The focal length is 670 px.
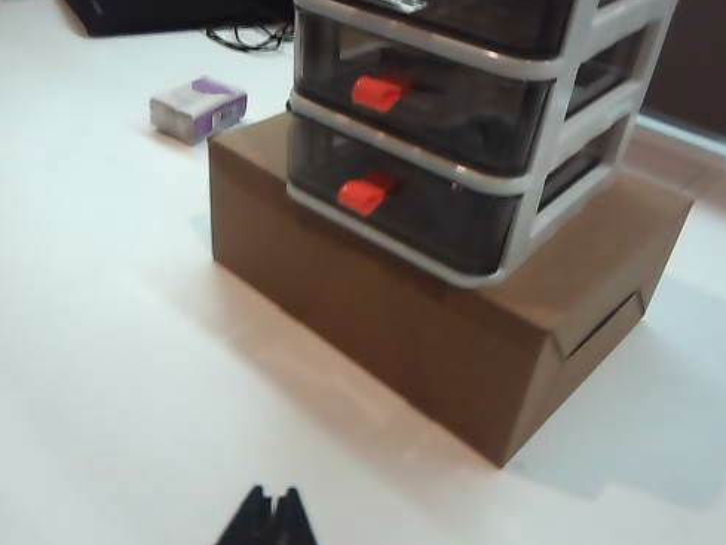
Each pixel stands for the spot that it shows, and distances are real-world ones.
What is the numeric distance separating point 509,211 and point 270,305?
0.614 ft

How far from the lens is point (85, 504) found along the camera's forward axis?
306mm

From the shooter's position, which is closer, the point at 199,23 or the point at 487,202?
the point at 487,202

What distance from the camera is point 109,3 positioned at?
79.5 centimetres

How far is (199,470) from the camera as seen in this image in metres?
0.33

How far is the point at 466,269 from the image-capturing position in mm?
308

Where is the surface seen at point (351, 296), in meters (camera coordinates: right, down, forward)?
(-0.007, 0.013, 0.371)

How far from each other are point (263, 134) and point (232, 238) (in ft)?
0.23

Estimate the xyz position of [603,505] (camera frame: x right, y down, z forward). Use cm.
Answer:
(11.6, 11.2, 33.4)

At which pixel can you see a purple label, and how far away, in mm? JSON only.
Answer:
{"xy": [199, 107], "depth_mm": 581}

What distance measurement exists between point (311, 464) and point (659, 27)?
0.28 metres

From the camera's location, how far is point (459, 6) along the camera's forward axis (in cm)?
25.7

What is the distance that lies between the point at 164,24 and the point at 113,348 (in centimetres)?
53.4

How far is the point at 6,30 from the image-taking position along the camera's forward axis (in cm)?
75.5

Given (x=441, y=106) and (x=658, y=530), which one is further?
(x=658, y=530)

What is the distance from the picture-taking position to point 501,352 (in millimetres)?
315

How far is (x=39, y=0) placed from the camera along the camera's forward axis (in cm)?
84.4

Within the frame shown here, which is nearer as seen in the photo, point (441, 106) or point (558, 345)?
point (441, 106)
